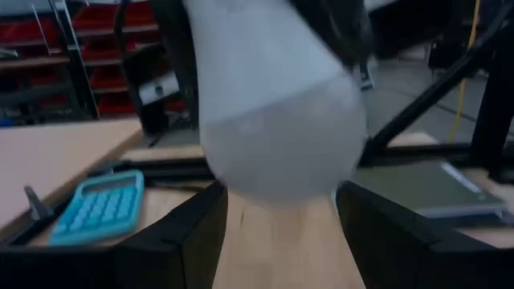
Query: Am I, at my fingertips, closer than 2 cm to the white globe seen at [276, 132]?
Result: No
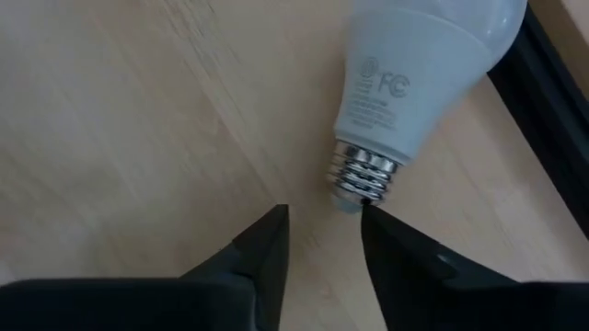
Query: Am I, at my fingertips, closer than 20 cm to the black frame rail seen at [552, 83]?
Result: Yes
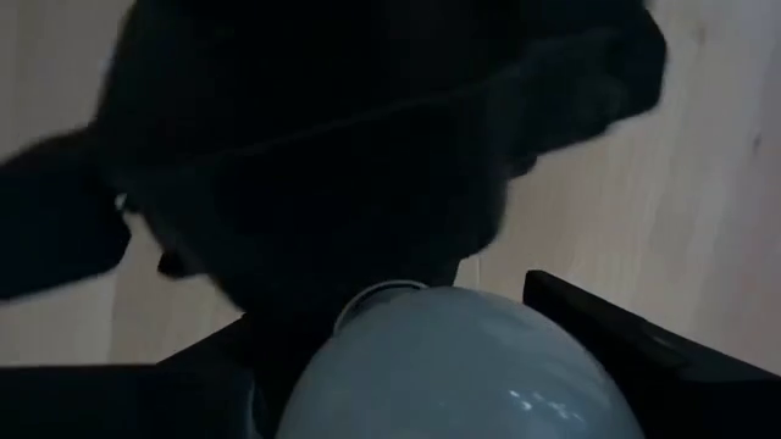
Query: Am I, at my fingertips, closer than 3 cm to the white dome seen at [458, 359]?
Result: No
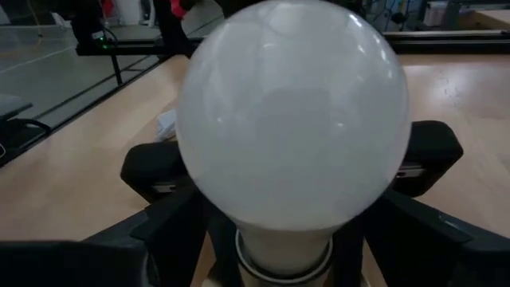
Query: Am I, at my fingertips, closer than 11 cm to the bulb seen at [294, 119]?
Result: Yes
